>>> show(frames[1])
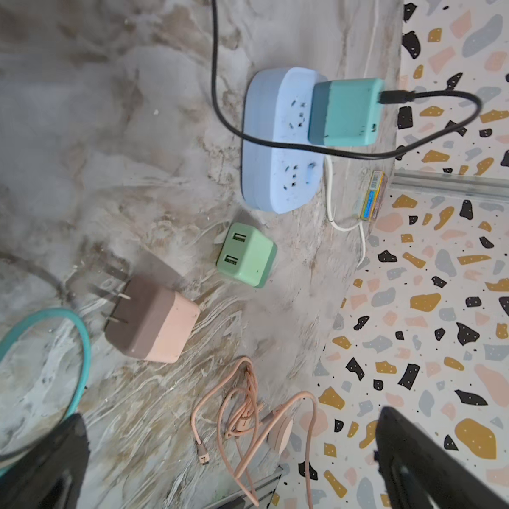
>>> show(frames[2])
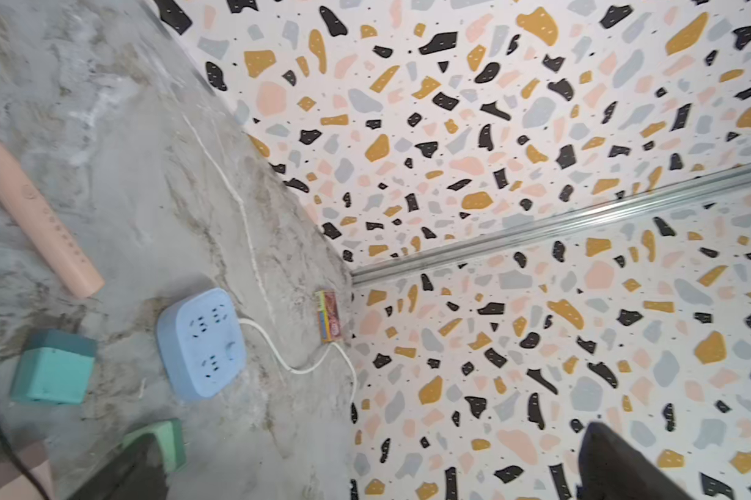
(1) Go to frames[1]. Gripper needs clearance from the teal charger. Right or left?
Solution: left
